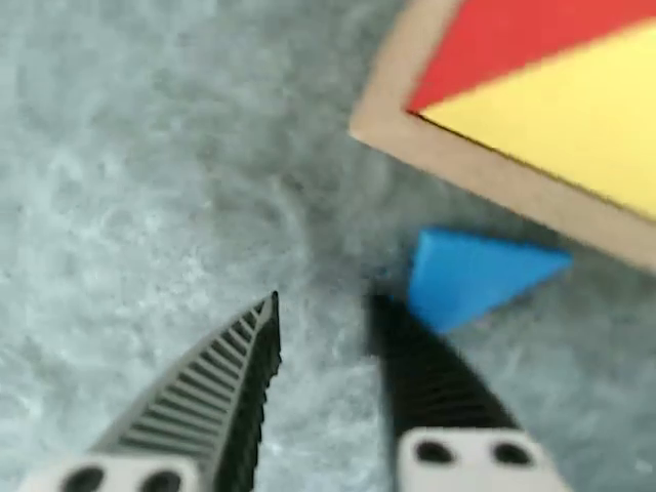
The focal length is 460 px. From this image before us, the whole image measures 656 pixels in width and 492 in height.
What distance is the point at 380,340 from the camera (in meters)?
0.10

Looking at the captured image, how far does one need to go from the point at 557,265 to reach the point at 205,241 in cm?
8.6

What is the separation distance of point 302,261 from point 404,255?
26 millimetres

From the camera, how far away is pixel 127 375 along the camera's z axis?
137 mm

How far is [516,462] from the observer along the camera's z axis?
0.07 m

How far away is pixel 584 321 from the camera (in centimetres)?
11.3

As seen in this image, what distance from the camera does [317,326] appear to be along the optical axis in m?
0.13

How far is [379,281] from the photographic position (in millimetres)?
120

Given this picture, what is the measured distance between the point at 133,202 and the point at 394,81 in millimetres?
70

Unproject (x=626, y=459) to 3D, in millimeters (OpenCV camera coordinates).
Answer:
(83, 58, 125)

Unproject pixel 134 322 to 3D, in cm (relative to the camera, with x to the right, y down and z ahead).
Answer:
(-5.1, 2.2, 13.1)

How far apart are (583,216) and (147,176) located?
0.10m

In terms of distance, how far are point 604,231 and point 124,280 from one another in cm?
11.9

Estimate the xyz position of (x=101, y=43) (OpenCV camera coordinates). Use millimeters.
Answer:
(-49, -45, 105)

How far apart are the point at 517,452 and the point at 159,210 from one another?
94 millimetres

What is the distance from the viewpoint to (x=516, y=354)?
118 mm

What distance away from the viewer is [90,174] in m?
0.12

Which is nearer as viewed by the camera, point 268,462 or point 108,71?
point 108,71

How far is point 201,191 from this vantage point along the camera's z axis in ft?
0.38
